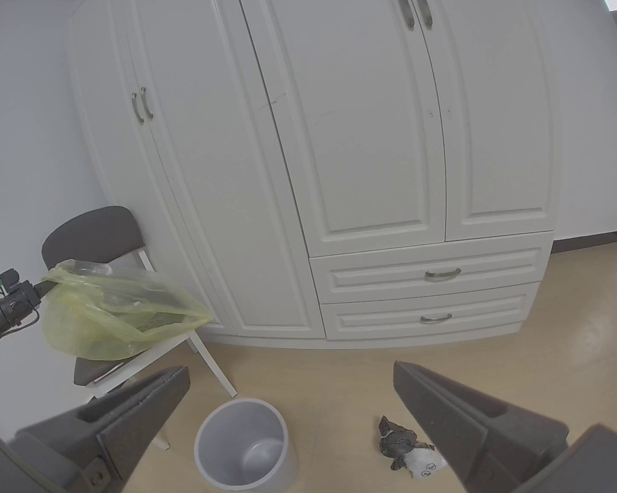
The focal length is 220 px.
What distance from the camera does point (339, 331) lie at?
2.599ft

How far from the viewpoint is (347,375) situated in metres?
0.739

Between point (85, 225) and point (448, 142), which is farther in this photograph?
point (85, 225)

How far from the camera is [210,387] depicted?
76.2cm

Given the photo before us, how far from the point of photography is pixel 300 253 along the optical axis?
672mm

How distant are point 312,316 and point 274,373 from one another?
0.294 meters

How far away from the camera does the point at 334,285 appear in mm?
704

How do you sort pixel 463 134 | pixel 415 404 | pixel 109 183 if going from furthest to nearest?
pixel 109 183 > pixel 463 134 > pixel 415 404

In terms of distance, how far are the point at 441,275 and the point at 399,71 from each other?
1.815ft

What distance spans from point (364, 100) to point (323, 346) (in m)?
0.844

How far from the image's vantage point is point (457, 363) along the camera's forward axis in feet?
2.182

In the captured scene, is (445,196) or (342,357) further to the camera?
(342,357)

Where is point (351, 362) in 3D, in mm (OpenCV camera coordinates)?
(175, 443, 789)

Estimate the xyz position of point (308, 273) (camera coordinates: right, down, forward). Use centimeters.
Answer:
(0.0, 8.6, 70.1)

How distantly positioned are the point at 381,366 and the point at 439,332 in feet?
0.807

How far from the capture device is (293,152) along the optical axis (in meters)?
0.544

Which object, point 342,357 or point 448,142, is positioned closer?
point 448,142

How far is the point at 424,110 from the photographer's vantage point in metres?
0.448

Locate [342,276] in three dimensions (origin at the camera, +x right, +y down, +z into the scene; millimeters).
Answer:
(108, 92, 682)

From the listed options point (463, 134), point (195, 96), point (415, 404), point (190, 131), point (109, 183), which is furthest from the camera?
point (109, 183)

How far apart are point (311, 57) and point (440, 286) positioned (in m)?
0.722

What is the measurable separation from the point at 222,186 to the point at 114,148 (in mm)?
493

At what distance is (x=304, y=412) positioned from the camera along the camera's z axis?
631mm
